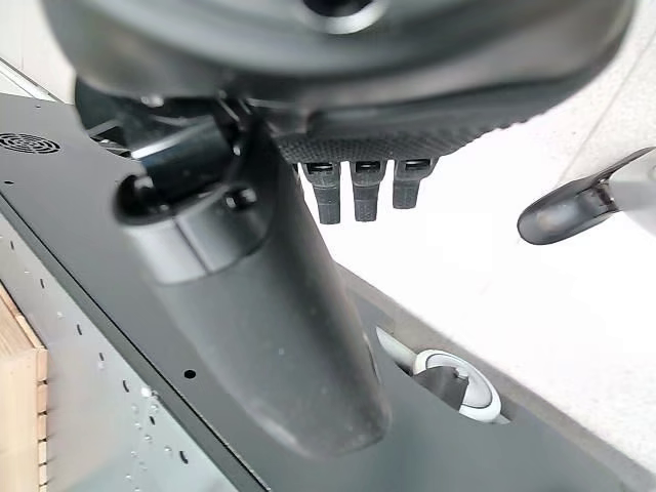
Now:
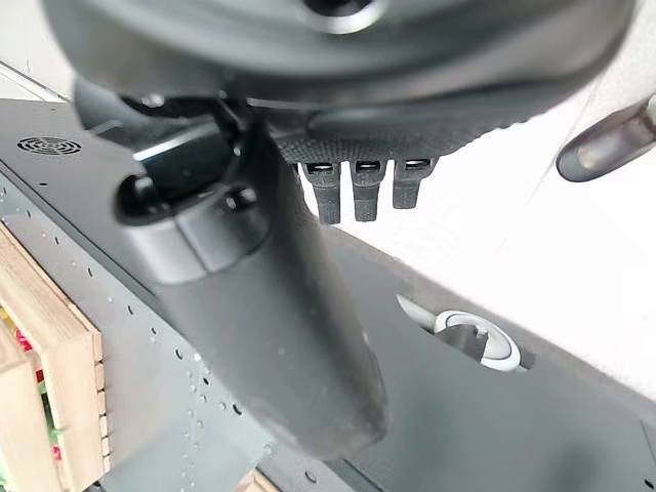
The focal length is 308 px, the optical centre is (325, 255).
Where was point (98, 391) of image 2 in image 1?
[39, 413]
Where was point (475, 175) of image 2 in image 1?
[463, 212]
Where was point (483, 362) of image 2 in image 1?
[462, 410]
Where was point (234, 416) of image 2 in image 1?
[179, 464]
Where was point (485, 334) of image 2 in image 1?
[465, 378]
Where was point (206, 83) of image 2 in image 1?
on the gripper
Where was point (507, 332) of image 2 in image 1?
[488, 377]
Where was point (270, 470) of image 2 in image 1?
out of view
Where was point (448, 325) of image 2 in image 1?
[428, 366]
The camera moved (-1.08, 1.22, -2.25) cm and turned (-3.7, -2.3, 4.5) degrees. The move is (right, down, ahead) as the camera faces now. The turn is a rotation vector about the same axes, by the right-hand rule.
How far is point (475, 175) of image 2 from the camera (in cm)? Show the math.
Match in image 1: (463, 212)
Lens distortion: small
Corrected for the turn = (463, 212) rotated by (3.7, 2.3, -4.5) degrees = (475, 179)
Shift in y = 179 − 175 = 4 px, too small to triangulate
Estimated depth ≈ 48.6 cm
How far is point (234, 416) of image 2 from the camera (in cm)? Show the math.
Match in image 1: (179, 464)
Lens distortion: small
Corrected for the turn = (179, 464) rotated by (3.7, 2.3, -4.5) degrees = (214, 443)
Shift in y = 443 − 416 = 27 px
Pixels from centre = 443 − 255 = 188 px
Depth = (focal length × move down − pixels from centre × move ahead) / shift = (308 × 1.22 − 188 × (-2.25)) / 27 = (375.76 − (-423)) / 27 = 798.76 / 27 = 29.6 cm
